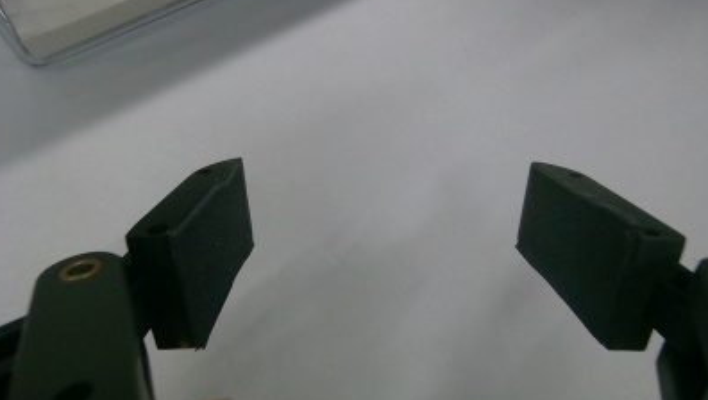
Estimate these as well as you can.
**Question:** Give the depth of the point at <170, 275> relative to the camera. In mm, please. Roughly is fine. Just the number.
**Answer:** 69

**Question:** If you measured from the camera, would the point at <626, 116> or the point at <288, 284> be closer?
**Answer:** point at <288, 284>

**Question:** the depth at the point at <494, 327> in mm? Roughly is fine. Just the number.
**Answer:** 120

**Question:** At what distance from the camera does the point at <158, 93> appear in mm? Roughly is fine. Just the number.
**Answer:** 161

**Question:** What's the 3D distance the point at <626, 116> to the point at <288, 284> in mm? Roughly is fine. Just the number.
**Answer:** 153

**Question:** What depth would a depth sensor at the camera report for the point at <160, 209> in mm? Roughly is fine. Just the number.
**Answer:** 76

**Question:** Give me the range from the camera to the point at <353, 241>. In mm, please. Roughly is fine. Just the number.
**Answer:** 132

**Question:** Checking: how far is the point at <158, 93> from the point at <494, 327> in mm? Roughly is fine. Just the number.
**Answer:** 157

